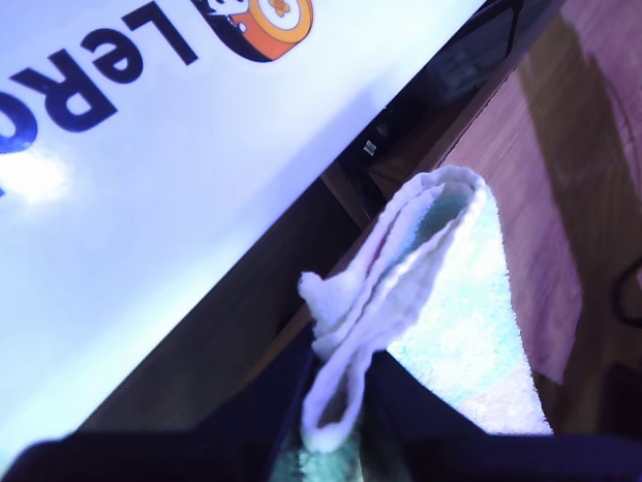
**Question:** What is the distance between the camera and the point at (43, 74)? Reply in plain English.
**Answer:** Looking through the camera, the point at (43, 74) is about 133mm away.

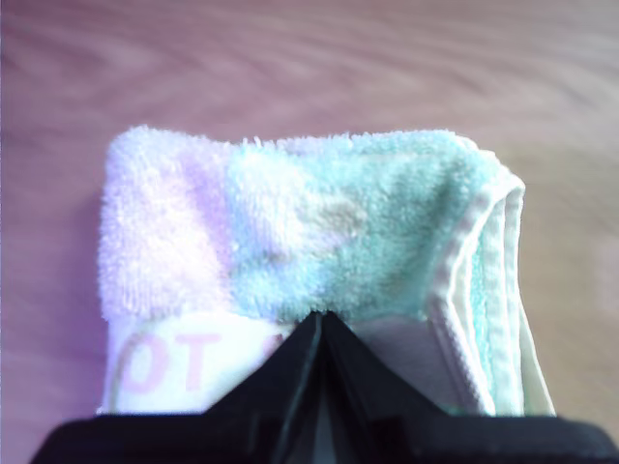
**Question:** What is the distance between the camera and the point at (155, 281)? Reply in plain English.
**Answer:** Looking through the camera, the point at (155, 281) is about 120mm away.

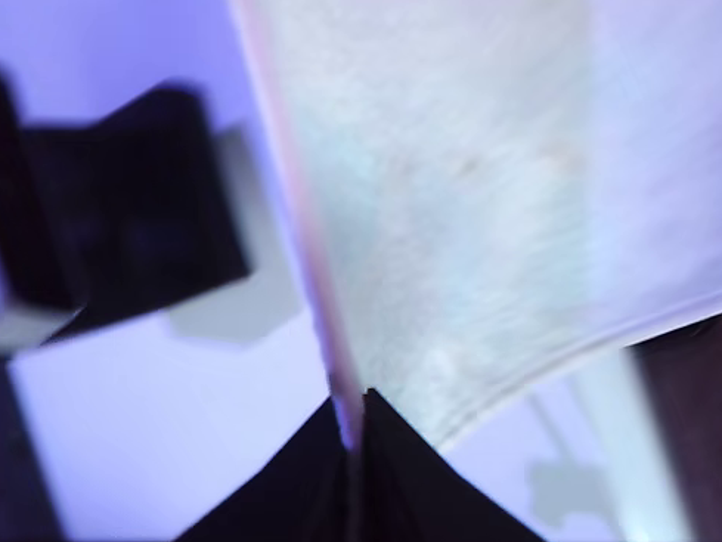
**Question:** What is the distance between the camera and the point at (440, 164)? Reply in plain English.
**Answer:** Looking through the camera, the point at (440, 164) is about 204mm away.

